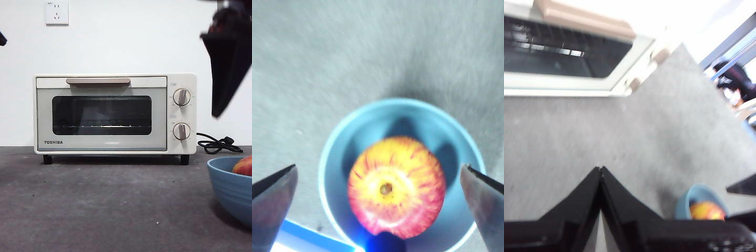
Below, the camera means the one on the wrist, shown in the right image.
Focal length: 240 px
how much to move the arm left or right and up or down so it lines up with the bowl at (687,202)
Measure in millimetres.
Answer: Move the gripper 149 mm right and 192 mm down.
How far ahead of the fingertips, in the direction they point, is the bowl at (687,202) (millimetres)?
Answer: Close to 231 mm.
